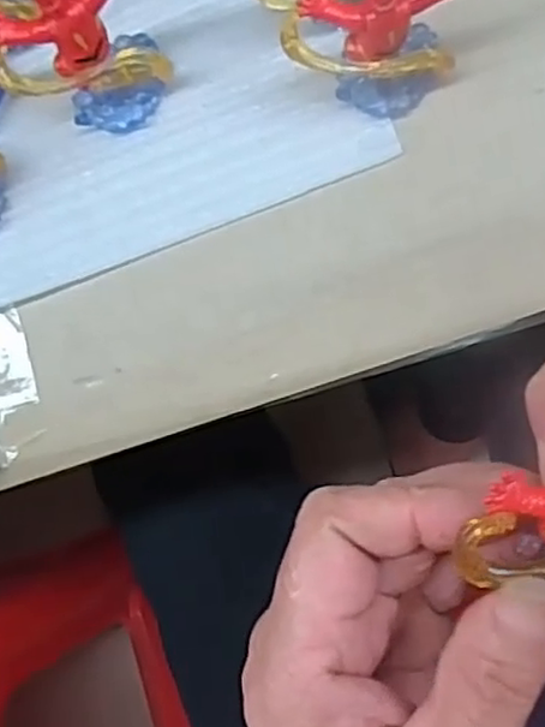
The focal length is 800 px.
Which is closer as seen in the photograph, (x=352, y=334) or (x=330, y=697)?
(x=330, y=697)

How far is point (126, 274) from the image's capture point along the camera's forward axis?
0.965 feet

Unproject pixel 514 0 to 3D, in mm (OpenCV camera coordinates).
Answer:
(84, -126, 276)

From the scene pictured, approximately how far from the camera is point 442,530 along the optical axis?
0.180 meters

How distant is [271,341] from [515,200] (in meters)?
0.098

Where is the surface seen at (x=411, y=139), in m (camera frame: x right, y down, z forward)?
(0.049, -0.078, 0.278)

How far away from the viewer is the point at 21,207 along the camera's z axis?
0.994 feet

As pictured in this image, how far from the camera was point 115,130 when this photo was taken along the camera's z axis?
29.7cm

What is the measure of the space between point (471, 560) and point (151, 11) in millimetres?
227

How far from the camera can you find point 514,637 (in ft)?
0.537

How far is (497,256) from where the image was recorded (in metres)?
0.274

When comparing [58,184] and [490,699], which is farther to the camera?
[58,184]

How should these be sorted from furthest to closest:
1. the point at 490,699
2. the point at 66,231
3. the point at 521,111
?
1. the point at 66,231
2. the point at 521,111
3. the point at 490,699

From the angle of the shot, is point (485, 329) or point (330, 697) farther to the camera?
point (485, 329)

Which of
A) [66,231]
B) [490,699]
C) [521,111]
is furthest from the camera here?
[66,231]

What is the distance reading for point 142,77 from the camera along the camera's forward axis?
28.9cm

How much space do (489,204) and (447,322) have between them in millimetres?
43

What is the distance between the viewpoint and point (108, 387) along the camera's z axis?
0.978 ft

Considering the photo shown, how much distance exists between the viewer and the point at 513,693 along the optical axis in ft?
0.532

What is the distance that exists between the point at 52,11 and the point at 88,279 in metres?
0.087

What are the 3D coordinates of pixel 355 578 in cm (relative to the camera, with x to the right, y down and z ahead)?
(1.9, 4.9, 18.1)

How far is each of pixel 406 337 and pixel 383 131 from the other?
2.84 inches

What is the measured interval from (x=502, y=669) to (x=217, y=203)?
7.42 inches
